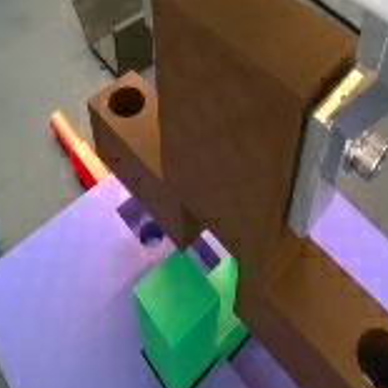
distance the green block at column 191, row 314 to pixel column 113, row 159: 3.2 inches
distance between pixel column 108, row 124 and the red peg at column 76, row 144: 6.3 inches
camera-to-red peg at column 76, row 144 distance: 14.0 inches
